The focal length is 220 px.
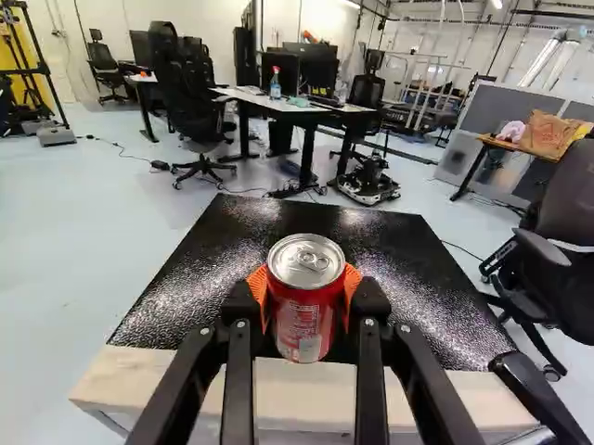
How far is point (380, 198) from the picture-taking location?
233.1 cm

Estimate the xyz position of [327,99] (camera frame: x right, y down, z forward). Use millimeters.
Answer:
(194, -1214, 2028)

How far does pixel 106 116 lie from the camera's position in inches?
153.46

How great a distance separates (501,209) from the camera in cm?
265.5

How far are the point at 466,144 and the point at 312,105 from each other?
89.12 inches

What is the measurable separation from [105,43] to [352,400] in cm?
669.2

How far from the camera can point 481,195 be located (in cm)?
292.8

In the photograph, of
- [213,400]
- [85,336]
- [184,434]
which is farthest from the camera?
[85,336]

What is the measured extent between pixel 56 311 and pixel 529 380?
1.64 meters

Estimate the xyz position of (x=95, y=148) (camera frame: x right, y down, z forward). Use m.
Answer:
(-2.557, -1.008, 2.634)

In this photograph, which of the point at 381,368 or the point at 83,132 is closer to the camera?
the point at 381,368

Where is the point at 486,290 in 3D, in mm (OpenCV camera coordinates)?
(1204, 393, 1461)

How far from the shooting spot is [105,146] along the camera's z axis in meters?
2.72

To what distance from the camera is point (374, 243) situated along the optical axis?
40.4cm

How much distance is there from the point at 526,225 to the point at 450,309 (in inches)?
41.48

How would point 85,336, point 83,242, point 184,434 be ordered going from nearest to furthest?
point 184,434, point 85,336, point 83,242

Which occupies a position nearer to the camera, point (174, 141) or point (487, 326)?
point (487, 326)

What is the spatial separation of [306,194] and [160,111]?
422.7 centimetres

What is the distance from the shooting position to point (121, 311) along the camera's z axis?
105.4 cm

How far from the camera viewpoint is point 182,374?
0.10 m

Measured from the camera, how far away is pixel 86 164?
7.464 ft

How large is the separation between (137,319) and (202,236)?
0.15m

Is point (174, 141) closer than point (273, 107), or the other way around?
point (273, 107)
